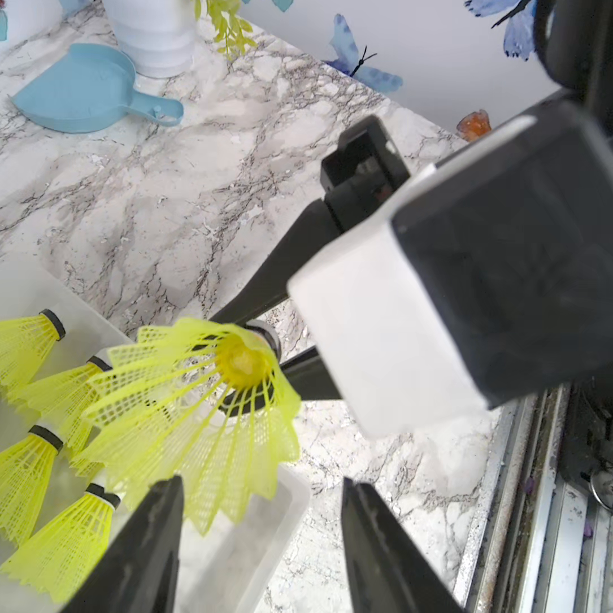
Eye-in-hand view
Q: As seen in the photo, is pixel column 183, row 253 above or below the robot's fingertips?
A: Pixel column 183, row 253 appears above the robot's fingertips in the photo.
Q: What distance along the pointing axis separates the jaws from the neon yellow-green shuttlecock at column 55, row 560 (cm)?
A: Something like 7.1 cm.
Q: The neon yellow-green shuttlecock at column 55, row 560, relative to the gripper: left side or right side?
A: Left, as far as I can tell.
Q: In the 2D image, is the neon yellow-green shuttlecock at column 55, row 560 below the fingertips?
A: Yes.
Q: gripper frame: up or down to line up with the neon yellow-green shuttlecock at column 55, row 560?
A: Move the gripper down.
